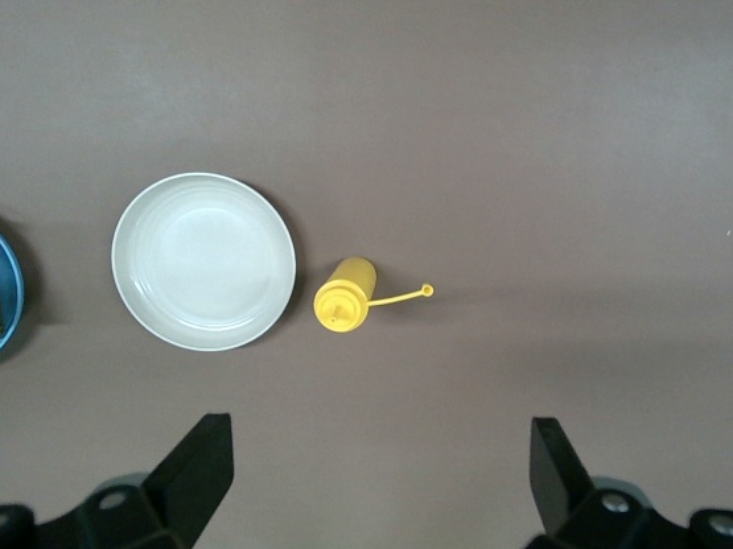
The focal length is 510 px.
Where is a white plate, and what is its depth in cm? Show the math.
Location: (202, 255)
Edge pixels: (112, 261), (295, 261)
Apparent size = 295 − 112 = 183 px
Actual size ≈ 19.7 cm
Distance = focal length × actual size ÷ apparent size = 510 × 19.7 ÷ 183 = 54.9 cm
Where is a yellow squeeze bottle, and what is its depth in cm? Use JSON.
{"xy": [341, 301], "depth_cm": 43.7}
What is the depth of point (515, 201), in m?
0.582
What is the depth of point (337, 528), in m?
0.633
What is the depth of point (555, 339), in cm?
60.6
